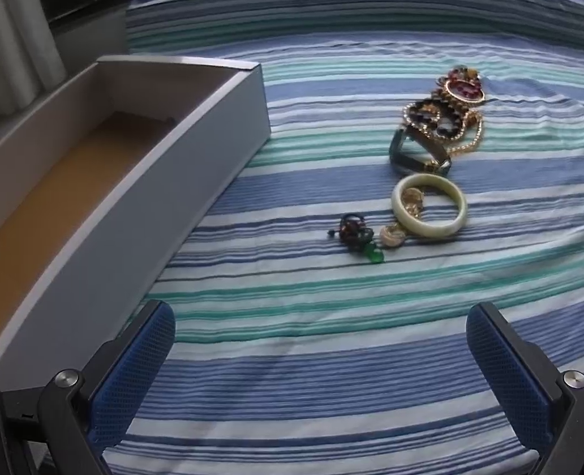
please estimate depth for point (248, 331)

Approx. 0.273 metres

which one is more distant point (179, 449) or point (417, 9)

Point (417, 9)

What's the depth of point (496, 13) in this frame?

Approx. 0.552 metres

